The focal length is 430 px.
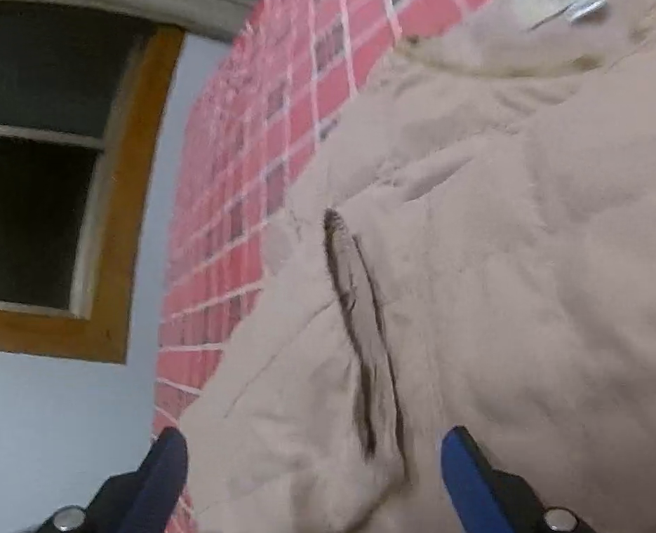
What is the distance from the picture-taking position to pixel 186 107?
1.67m

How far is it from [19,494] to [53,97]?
154.6 centimetres

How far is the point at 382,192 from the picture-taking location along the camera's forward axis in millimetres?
195

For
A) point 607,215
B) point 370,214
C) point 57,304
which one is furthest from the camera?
point 57,304

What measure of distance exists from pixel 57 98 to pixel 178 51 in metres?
0.57

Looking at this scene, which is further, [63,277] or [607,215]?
[63,277]

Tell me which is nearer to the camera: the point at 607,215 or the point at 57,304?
the point at 607,215

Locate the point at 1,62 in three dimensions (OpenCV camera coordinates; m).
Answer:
(-1.406, -0.977, 1.336)

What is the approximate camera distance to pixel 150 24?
5.583ft

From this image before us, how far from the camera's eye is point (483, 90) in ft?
0.52

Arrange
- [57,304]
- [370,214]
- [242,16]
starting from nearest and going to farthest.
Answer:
[370,214] → [57,304] → [242,16]

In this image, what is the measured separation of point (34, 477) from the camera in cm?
104.7

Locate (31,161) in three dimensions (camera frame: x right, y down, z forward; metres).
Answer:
(-1.164, -0.466, 1.395)

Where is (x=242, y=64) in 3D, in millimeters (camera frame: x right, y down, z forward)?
(-114, -283, 545)

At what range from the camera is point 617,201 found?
3.79 inches

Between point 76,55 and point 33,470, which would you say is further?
point 76,55

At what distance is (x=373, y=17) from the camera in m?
0.26

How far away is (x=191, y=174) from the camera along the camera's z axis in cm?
68.4

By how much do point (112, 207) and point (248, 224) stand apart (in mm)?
1305

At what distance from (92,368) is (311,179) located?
134.3cm

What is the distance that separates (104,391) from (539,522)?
149.2cm

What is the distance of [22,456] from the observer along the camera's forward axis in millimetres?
1050

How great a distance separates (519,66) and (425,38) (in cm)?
7.4
